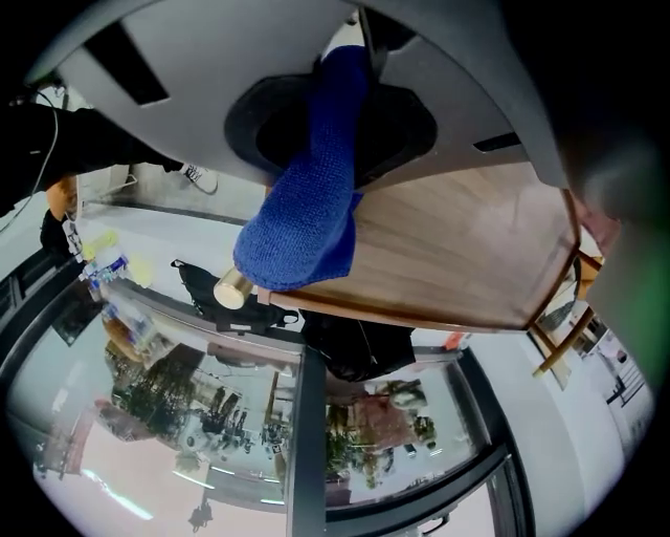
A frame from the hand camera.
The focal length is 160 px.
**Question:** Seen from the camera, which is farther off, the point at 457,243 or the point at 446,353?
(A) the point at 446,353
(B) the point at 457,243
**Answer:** A

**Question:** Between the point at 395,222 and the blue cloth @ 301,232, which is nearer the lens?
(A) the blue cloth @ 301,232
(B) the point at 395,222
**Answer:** A

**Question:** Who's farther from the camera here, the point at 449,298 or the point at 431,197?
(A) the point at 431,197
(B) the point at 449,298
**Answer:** B

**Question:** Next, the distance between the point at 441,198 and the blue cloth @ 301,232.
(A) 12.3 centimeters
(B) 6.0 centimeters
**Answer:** A

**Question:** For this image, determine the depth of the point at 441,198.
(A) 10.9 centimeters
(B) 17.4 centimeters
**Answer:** A

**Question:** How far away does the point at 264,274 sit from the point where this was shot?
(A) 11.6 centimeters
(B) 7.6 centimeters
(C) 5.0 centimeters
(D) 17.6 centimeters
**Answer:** B

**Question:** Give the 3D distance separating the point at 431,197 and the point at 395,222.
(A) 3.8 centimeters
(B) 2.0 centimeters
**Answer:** A

